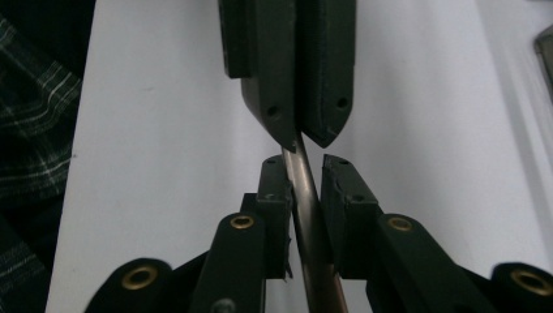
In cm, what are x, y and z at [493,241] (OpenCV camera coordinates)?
(10.9, 4.3, 14.0)

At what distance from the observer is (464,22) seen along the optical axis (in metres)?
0.18

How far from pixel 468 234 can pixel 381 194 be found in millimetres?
48

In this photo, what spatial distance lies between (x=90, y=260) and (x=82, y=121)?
0.201ft

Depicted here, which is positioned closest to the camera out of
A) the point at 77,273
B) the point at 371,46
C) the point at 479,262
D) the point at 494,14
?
the point at 77,273

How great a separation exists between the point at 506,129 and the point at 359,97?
0.290 feet

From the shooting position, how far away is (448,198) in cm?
14.3

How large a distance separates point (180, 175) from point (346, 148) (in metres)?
0.08

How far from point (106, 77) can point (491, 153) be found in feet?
0.67

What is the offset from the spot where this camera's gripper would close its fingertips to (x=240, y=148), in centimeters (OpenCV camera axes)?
(-2.6, -1.1, 2.4)

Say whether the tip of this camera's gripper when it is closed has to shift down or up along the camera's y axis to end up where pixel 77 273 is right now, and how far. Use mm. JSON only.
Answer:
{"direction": "down", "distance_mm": 40}

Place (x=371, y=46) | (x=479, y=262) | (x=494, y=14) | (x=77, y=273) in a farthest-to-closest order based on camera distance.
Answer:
(x=494, y=14), (x=371, y=46), (x=479, y=262), (x=77, y=273)

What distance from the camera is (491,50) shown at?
6.91 inches

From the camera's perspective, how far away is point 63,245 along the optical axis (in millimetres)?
114

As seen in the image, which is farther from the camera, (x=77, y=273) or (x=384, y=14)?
(x=384, y=14)

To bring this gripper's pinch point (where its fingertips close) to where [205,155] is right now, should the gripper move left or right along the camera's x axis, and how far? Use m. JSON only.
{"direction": "left", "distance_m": 0.042}

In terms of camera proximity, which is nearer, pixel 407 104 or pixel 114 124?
pixel 114 124

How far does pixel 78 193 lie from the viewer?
120 mm

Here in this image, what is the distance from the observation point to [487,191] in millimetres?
148

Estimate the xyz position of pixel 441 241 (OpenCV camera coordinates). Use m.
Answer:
(0.080, 0.042, 0.137)

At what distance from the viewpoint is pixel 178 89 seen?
0.459 ft

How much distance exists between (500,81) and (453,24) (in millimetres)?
46

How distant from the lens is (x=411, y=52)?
0.17m

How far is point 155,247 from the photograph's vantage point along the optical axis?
0.12m

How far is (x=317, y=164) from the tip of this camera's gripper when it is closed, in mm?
26

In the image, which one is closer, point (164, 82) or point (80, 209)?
point (80, 209)

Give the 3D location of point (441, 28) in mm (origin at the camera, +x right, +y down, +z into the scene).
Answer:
(103, -80, 175)
